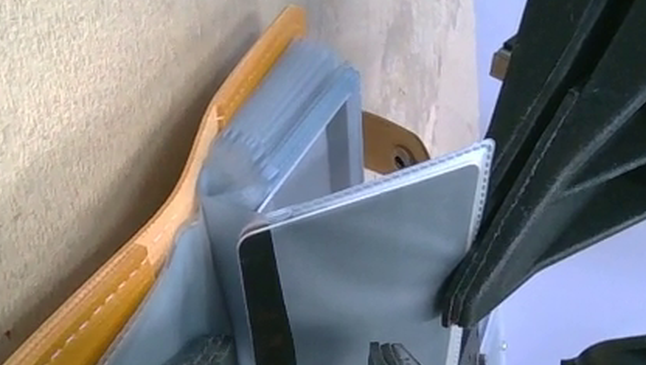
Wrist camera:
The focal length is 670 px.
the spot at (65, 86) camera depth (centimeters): 12.7
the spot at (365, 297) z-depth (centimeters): 14.7
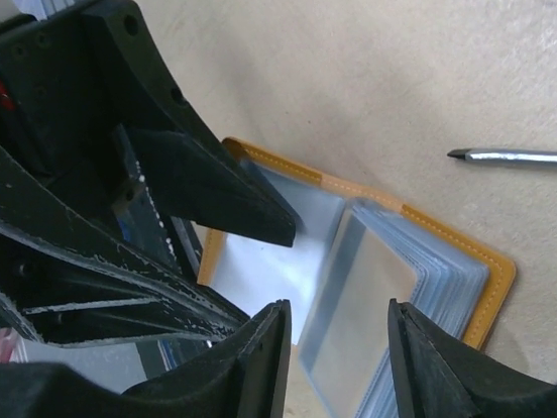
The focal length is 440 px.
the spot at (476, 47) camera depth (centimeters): 16.6
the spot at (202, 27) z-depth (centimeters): 32.6
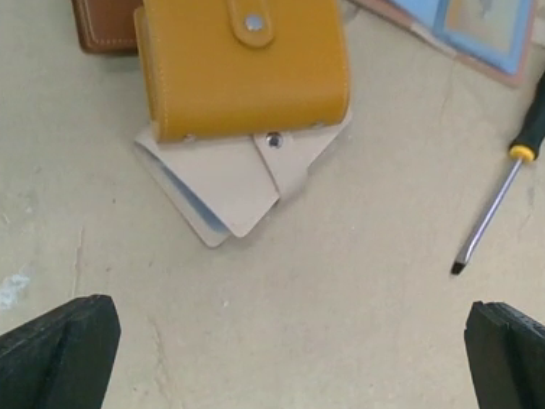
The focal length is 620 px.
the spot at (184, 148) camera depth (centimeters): 32.8
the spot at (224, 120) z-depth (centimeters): 31.8
